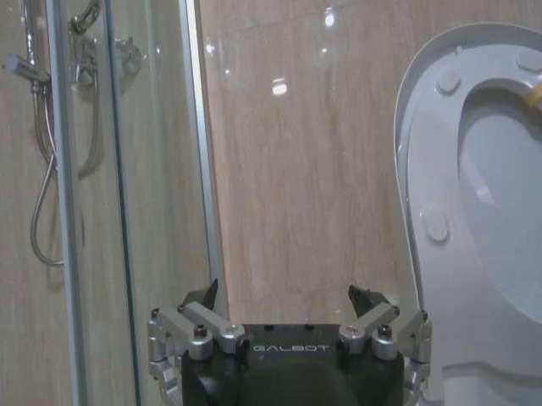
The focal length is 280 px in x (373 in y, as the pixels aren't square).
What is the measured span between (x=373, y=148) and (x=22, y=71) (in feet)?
3.198

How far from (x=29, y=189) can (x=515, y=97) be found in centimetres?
123.7

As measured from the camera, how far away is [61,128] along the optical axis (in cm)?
35.4

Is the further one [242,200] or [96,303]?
[242,200]

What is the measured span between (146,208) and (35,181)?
630 millimetres

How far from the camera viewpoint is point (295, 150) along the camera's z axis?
2.544 ft

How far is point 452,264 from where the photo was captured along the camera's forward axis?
383mm

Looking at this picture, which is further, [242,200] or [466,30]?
[242,200]

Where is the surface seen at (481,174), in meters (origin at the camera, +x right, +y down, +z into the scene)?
(0.367, -0.045, 0.476)

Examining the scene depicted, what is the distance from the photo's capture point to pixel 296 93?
791mm

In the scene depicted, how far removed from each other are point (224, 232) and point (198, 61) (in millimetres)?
377

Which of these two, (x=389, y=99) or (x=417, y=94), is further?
(x=389, y=99)

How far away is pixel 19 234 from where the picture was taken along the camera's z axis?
2.785 ft

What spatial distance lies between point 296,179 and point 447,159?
0.390 m

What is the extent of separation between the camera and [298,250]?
0.746 metres

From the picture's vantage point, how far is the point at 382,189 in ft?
2.430

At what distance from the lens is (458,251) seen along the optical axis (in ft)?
1.272

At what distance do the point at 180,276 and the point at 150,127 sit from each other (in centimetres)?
24.9

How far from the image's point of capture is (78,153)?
0.366 m

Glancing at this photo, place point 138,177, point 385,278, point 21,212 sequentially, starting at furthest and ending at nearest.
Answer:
point 21,212 > point 385,278 > point 138,177

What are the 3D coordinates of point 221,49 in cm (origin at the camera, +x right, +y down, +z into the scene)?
(-15.2, -36.0, 83.0)

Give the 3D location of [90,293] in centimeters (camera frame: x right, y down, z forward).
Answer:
(-23.2, 8.1, 35.3)

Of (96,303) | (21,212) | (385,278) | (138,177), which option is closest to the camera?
(96,303)
